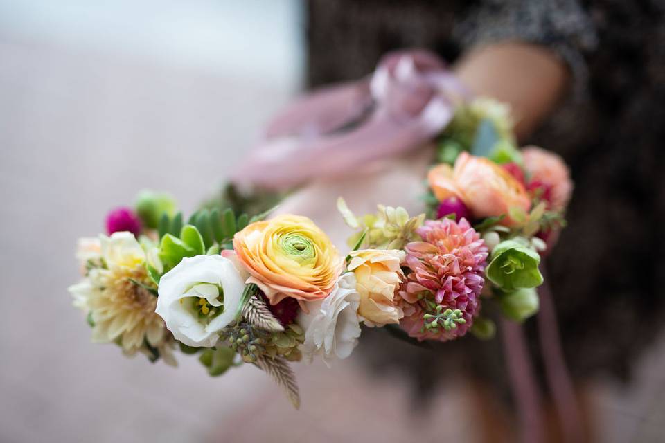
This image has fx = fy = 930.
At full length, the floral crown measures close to 0.217 m.
